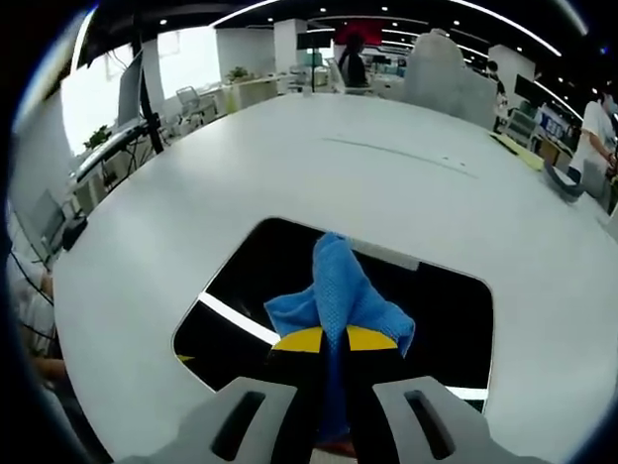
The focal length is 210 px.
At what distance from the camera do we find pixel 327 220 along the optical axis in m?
0.208

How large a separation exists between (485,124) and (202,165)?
1100mm

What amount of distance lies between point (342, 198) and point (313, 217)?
0.044m

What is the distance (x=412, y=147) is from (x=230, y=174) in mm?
329

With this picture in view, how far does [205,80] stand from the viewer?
3.560m

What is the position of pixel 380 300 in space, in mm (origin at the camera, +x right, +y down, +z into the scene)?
(43, 42, 117)

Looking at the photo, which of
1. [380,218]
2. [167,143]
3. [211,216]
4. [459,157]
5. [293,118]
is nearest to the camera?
[380,218]

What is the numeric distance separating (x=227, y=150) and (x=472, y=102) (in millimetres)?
1011

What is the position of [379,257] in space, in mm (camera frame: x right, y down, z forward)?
(59, 21, 166)

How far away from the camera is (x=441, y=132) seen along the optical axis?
0.433m

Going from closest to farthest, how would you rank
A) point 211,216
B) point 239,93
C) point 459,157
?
point 211,216 → point 459,157 → point 239,93

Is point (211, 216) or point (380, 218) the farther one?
point (211, 216)

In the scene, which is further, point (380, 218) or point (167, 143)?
point (167, 143)

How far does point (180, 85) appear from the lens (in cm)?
314.0

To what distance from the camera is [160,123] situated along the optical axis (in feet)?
9.836

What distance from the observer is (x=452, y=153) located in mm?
333

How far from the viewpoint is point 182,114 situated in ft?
9.702

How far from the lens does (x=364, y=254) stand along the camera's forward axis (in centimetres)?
16.9

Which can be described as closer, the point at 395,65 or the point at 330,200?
the point at 330,200

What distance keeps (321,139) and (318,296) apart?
32.8 centimetres

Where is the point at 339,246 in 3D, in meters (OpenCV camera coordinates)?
(0.020, 0.010, 0.139)

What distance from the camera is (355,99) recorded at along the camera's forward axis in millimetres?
697

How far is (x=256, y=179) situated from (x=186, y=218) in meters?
0.107
